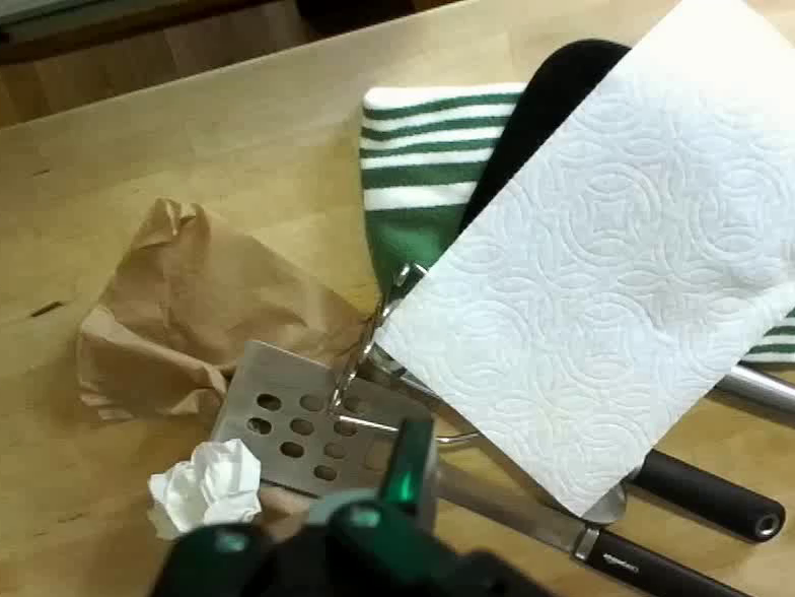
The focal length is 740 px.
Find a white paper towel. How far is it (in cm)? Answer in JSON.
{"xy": [715, 179], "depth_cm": 42.0}
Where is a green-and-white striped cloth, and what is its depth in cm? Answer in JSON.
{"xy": [431, 128], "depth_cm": 42.3}
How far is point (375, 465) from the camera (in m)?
0.49
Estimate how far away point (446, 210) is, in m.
0.43
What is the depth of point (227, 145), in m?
0.44
